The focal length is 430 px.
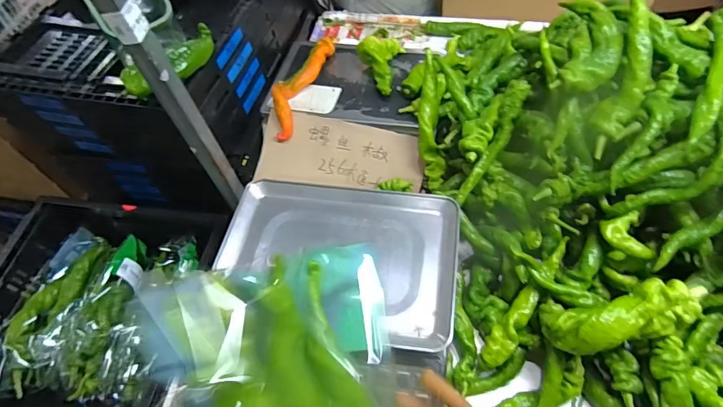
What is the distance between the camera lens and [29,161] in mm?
953

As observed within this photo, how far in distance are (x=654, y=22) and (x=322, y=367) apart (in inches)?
26.61

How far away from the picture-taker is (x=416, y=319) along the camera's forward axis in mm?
555

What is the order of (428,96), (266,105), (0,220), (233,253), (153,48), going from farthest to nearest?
(0,220), (266,105), (428,96), (233,253), (153,48)

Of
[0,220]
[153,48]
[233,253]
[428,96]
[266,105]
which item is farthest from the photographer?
[0,220]

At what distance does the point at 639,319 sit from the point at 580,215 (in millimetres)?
191

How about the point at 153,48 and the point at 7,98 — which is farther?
the point at 7,98

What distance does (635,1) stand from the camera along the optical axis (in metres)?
0.560

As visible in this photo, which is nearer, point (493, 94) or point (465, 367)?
point (465, 367)

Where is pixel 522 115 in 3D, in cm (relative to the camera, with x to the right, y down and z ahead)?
(24.6, -13.3, 63.8)

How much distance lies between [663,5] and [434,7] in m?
1.870

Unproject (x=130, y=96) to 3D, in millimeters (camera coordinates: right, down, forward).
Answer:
(-359, -166, 695)

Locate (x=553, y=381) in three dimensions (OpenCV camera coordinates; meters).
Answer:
(0.256, 0.237, 0.551)

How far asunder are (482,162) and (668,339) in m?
0.334

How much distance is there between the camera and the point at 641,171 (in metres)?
0.545

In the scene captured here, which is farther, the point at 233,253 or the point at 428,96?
the point at 428,96

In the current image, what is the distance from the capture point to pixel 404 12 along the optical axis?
113.8 cm

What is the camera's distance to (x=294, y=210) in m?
0.671

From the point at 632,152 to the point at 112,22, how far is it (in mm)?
647

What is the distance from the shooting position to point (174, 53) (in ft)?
2.276

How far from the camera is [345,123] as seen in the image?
79.2 cm

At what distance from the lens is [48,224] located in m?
0.869

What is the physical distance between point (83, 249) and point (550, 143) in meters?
0.928
